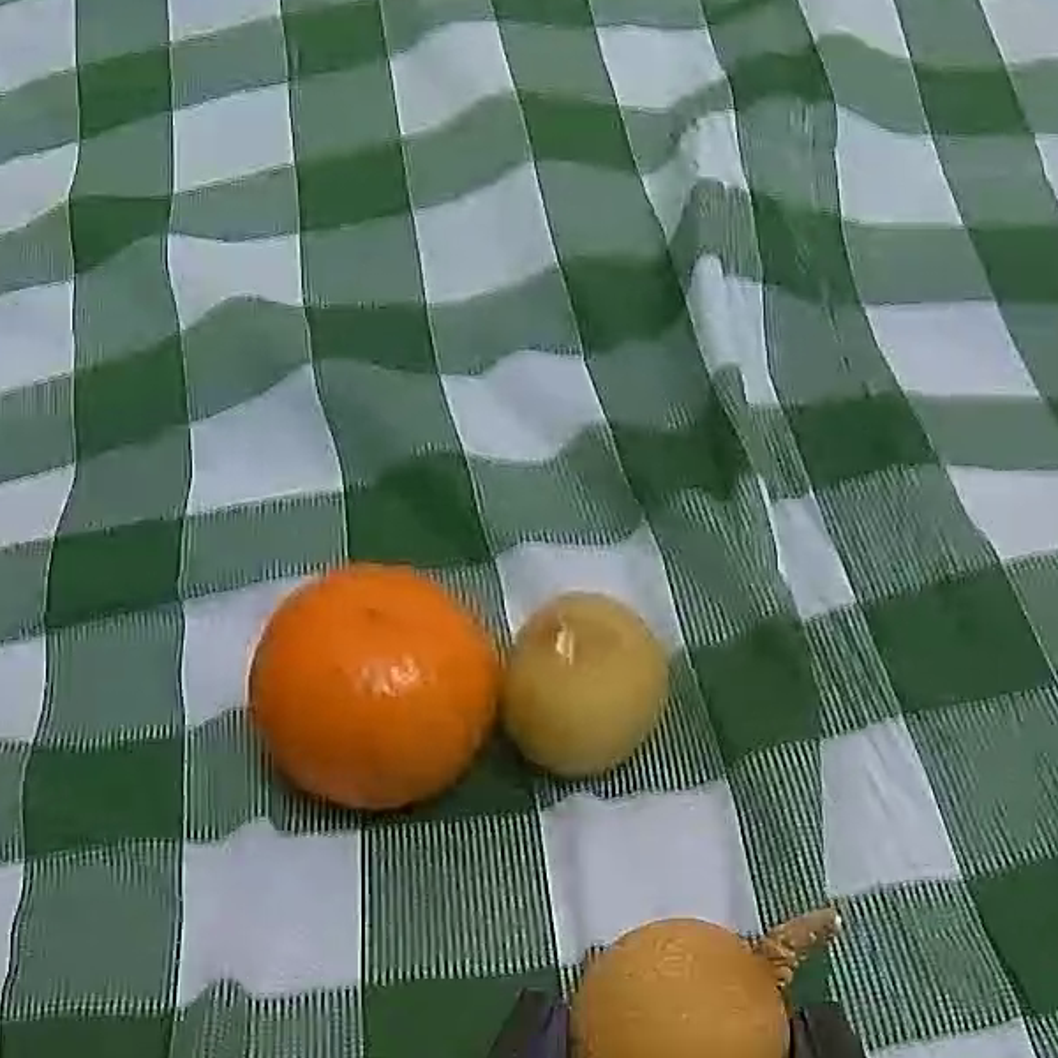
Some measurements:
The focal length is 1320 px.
<question>How wide is the tan fruit at <584, 697>, so I know how far to open the claw?</question>
<answer>roughly 2.4 cm</answer>
<question>Tell me how far into the scene the tan fruit at <584, 697> sits, measured from the camera.</question>
<answer>roughly 19.6 cm</answer>
